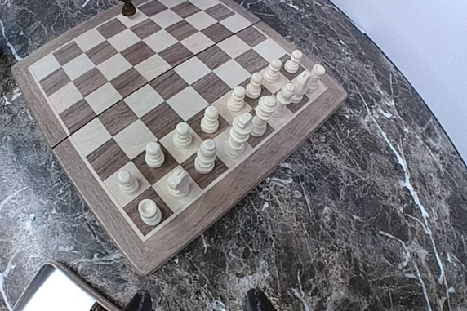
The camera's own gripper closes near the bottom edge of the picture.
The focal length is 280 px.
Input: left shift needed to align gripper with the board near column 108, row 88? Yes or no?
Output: Yes.
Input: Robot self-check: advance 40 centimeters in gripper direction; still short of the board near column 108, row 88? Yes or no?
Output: No.
